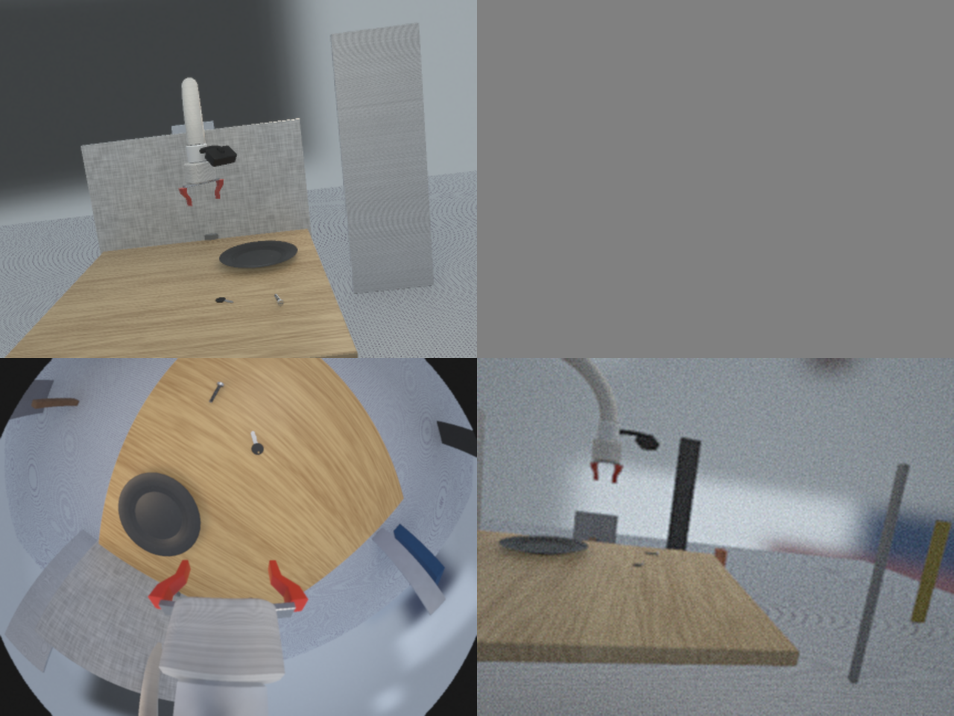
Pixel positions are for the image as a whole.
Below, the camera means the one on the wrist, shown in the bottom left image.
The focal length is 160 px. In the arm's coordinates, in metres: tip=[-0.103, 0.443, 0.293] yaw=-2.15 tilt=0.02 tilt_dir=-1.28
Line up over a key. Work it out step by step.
Key: pixel (256, 445)
Spot straight below the gripper: (232, 492)
Gap right in the image ≈ 0.048 m
Gap up in the image ≈ 0.102 m
Image right, in the arm's axes = (cos(yaw), sin(yaw)) = (cos(-2.15), sin(-2.15)) = (-0.547, -0.837)
Image up, in the arm's axes = (-sin(yaw), cos(yaw)) = (0.837, -0.547)
Move = gap right × image right + gap up × image up = 0.048 × (-0.547, -0.837) + 0.102 × (0.837, -0.547) = (0.059, -0.096) m
New position = tip + move = (-0.103, 0.443) + (0.059, -0.096) = (-0.044, 0.347) m
Length of the move = √(0.059² + (-0.096)²) = 0.113 m
Already lined up (within 0.02 m)? 0.113 ≥ 0.02, so no
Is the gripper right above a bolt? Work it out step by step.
Bolt: pixel (216, 391)
Spot straight below the gripper: (232, 492)
Gap right in the image ≈ -0.027 m
Gap up in the image ≈ 0.215 m
Image right, in the arm's axes = (cos(yaw), sin(yaw)) = (cos(-2.15), sin(-2.15)) = (-0.547, -0.837)
Image up, in the arm's axes = (-sin(yaw), cos(yaw)) = (0.837, -0.547)
Move = gap right × image right + gap up × image up = -0.027 × (-0.547, -0.837) + 0.215 × (0.837, -0.547) = (0.195, -0.095) m
New position = tip + move = (-0.103, 0.443) + (0.195, -0.095) = (0.092, 0.348) m
Length of the move = √(0.195² + (-0.095)²) = 0.217 m
Lined up (within 0.02 m)? 0.217 ≥ 0.02, so no
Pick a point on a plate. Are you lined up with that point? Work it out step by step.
Plate: pixel (159, 515)
Spot straight below the gripper: (232, 492)
Gap right in the image ≈ -0.180 m
Gap up in the image ≈ -0.043 m
Image right, in the arm's axes = (cos(yaw), sin(yaw)) = (cos(-2.15), sin(-2.15)) = (-0.547, -0.837)
Image up, in the arm's axes = (-sin(yaw), cos(yaw)) = (0.837, -0.547)
Move = gap right × image right + gap up × image up = -0.180 × (-0.547, -0.837) + (-0.043) × (0.837, -0.547) = (0.062, 0.174) m
New position = tip + move = (-0.103, 0.443) + (0.062, 0.174) = (-0.041, 0.617) m
Length of the move = √(0.062² + 0.174²) = 0.185 m
Lined up (within 0.02 m)? 0.185 ≥ 0.02, so no
